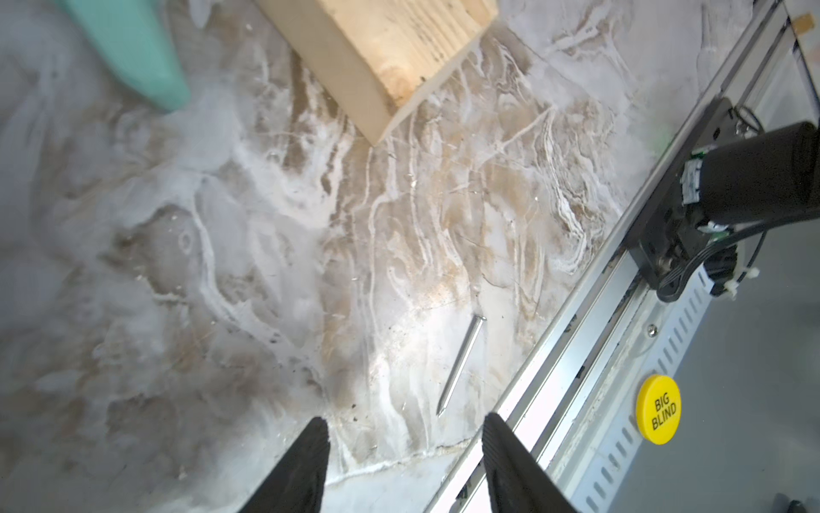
How far forward until the jaws are level with the loose nail near x=461, y=365 (cm)? Reply in plain English.

Still 6.4cm.

What's the left-right separation from the fingertips to the loose nail near x=461, y=365 (cm)? Reply in plain English.

My estimate is 3.3cm to the right.

